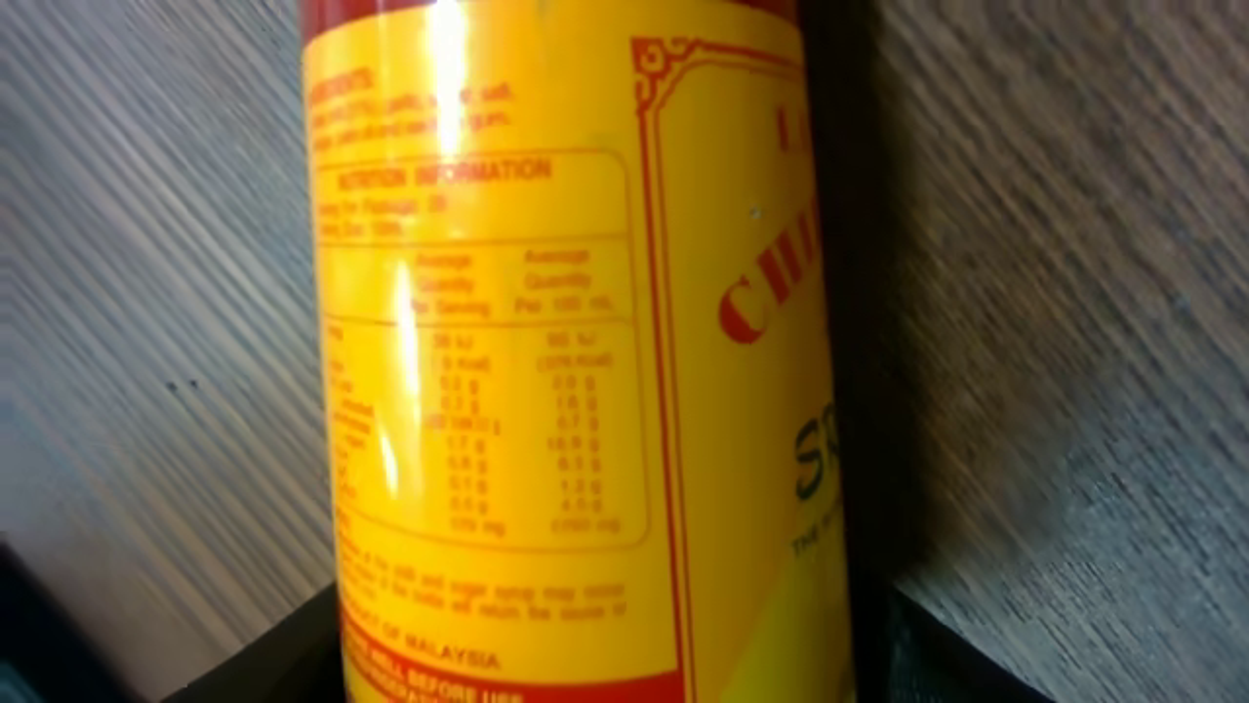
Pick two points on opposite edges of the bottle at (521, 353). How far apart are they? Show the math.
Actual span ≈ 5.1 cm
Endpoints: (325, 366), (826, 334)
Span in the image = √((826 − 325)² + (366 − 334)²) = 502 px
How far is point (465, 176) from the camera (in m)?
0.054
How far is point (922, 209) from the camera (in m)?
0.074
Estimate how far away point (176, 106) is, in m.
0.119
